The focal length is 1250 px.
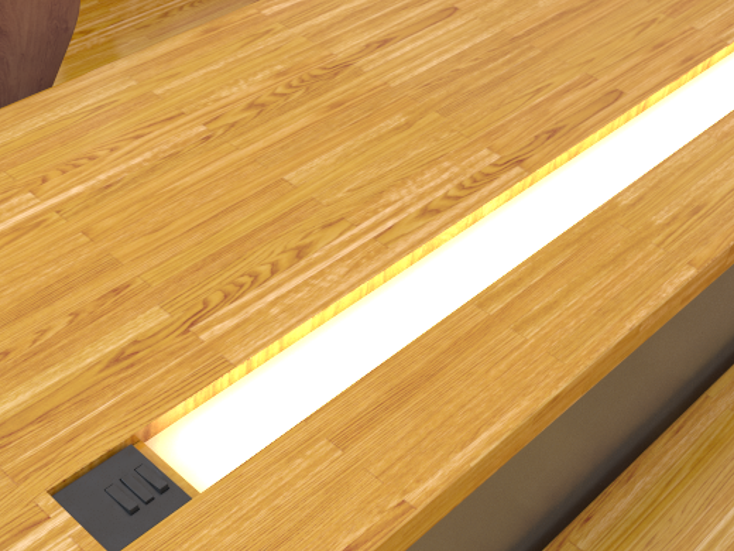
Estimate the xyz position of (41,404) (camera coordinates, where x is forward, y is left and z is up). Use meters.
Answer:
(1.18, 0.31, -0.12)

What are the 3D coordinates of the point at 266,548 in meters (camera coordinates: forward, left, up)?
(1.09, 0.09, -0.23)

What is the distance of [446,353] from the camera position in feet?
4.22

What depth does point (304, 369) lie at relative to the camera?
1280 millimetres

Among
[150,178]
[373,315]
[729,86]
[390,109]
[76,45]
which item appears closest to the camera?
[373,315]

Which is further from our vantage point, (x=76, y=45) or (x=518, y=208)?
(x=76, y=45)

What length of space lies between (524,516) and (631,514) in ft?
0.64

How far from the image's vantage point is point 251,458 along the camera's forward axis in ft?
3.80

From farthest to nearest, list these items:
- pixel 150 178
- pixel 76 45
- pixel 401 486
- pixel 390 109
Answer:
pixel 76 45 > pixel 390 109 > pixel 150 178 > pixel 401 486

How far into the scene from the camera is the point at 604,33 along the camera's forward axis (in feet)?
5.99

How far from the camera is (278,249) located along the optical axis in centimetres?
138

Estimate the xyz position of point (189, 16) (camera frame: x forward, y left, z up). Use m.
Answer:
(2.93, 0.42, 0.61)

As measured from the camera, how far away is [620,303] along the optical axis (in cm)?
137

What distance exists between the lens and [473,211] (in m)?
1.47

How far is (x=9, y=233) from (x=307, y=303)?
337 mm

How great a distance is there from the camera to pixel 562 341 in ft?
4.33

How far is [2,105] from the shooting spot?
1692 millimetres

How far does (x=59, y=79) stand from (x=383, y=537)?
71.7 inches

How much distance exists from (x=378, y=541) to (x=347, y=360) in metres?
0.24

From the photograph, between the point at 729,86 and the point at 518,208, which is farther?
the point at 729,86

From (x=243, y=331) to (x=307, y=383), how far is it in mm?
85

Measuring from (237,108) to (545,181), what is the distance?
0.40m

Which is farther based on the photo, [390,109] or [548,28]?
[548,28]
